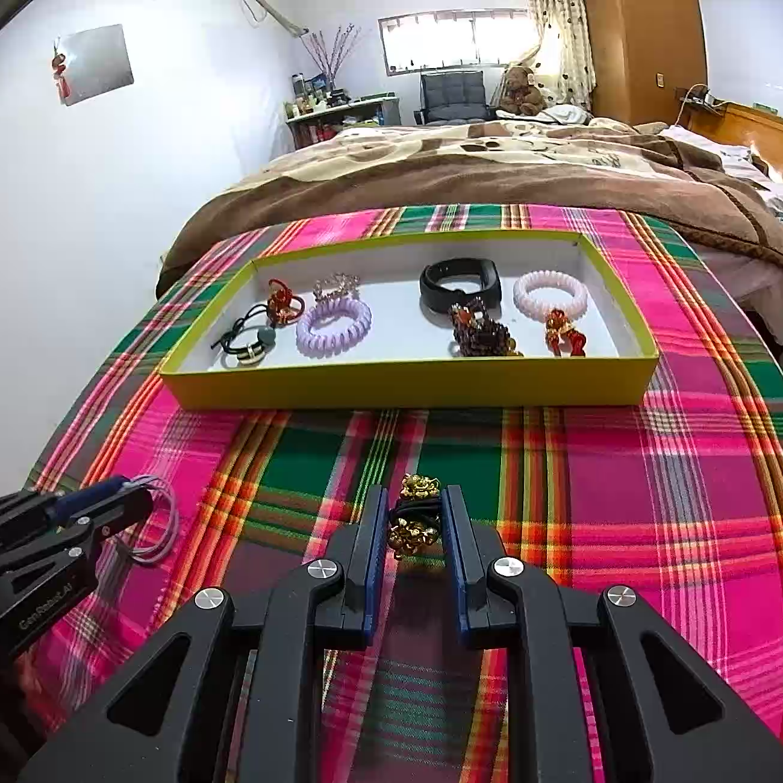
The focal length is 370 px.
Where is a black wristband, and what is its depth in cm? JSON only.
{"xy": [438, 297], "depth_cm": 22.7}
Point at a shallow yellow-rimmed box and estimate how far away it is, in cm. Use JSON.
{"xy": [405, 365], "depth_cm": 16.4}
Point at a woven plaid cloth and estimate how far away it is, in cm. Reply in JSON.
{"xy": [699, 499], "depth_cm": 12.7}
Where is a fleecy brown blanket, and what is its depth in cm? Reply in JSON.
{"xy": [505, 161], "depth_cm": 75.6}
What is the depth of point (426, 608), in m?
0.12
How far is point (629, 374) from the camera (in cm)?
15.2
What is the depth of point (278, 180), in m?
0.76
